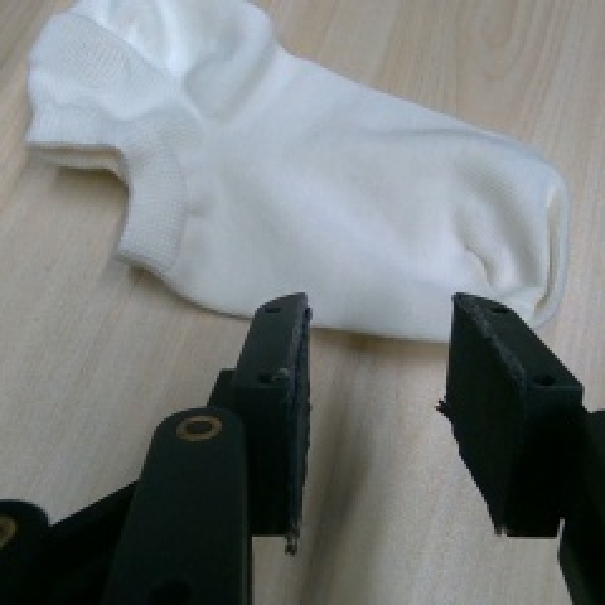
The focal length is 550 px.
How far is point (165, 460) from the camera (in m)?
0.063
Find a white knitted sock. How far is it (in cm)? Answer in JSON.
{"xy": [316, 190], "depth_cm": 15.2}
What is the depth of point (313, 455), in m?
0.135
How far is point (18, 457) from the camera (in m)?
0.126
